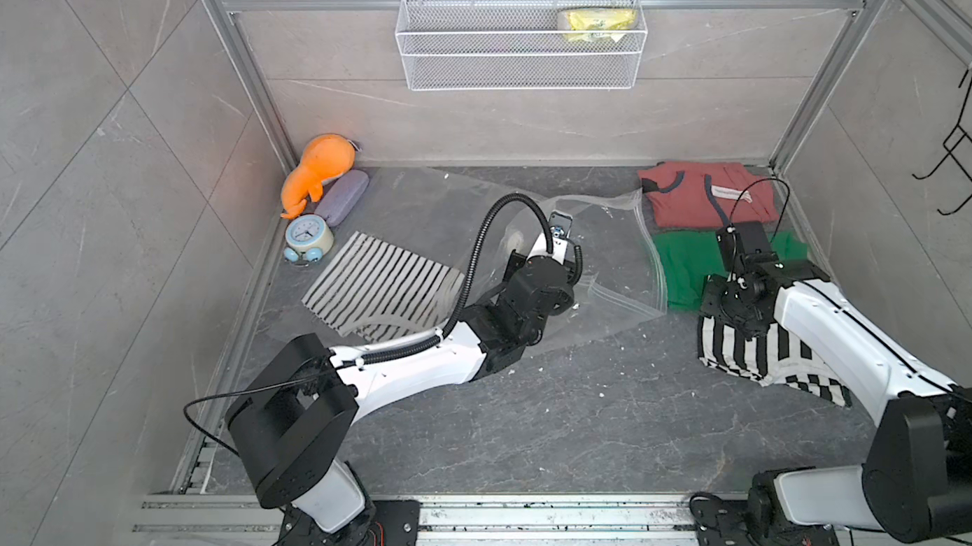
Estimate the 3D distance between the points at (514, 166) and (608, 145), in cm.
23.6
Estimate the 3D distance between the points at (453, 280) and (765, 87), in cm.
79.1
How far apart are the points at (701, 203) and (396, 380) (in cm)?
85.2
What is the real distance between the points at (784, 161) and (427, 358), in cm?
107.1
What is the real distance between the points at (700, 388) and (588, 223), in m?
0.397
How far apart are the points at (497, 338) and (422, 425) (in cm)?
33.6
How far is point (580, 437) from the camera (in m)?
0.835
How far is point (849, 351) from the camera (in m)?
0.505
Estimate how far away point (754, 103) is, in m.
1.138
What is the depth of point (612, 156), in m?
1.263
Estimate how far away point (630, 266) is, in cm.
104.2
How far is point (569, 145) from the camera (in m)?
1.227
